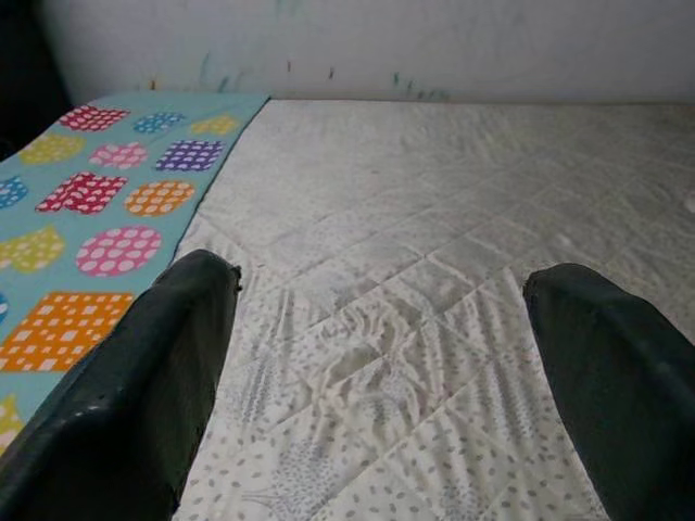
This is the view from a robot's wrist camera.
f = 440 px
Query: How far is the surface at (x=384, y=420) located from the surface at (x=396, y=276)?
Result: ~23.9cm.
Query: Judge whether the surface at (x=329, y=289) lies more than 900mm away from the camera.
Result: No.
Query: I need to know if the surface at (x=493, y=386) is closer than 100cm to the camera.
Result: Yes.
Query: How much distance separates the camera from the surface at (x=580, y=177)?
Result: ~90.5cm.
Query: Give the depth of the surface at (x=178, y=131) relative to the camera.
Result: ~107.0cm.
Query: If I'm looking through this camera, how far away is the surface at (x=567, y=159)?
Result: ~97.2cm.
